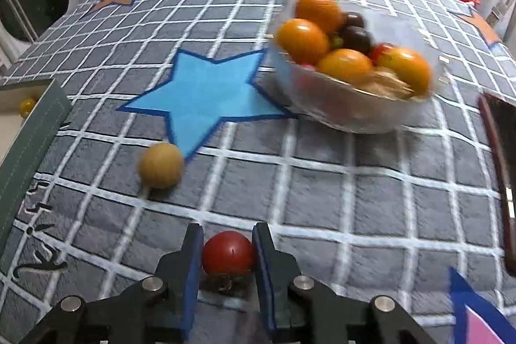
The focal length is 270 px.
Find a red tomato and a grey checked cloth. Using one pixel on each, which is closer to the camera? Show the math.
Red tomato: pixel (228, 251), depth ≈ 10.6 cm
Grey checked cloth: pixel (373, 213), depth ≈ 13.1 cm
Depths: 10.6 < 13.1
Answer: red tomato
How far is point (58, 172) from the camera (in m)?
0.176
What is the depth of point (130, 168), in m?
0.170
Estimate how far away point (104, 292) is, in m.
0.126
